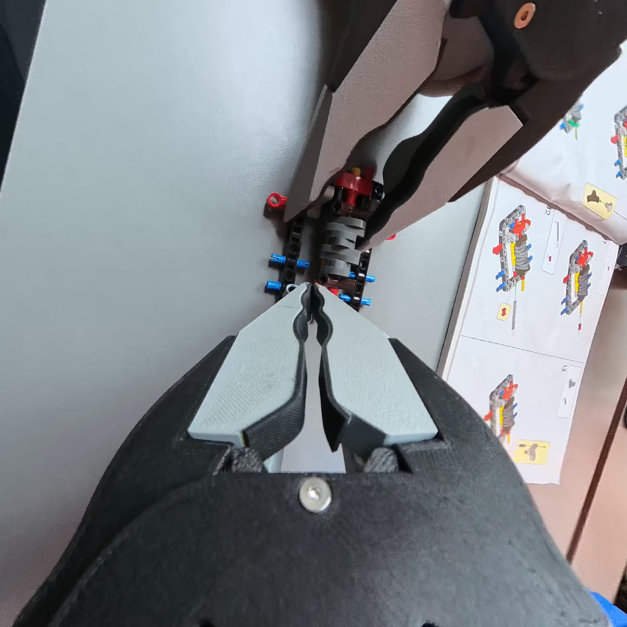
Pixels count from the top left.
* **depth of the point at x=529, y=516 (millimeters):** 51
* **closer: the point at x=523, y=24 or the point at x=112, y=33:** point at x=523, y=24
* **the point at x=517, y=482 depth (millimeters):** 56
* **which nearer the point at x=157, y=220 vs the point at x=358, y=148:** point at x=157, y=220
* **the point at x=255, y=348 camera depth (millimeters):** 91
